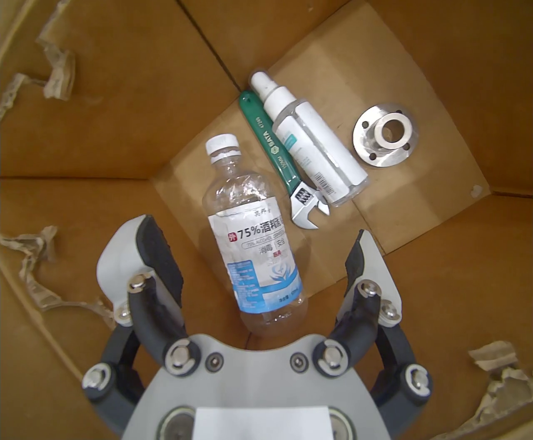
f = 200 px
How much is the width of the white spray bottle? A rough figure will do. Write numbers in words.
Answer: thirty-eight millimetres
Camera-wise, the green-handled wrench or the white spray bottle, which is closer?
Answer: the white spray bottle
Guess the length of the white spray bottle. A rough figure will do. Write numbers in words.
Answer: one hundred forty-four millimetres
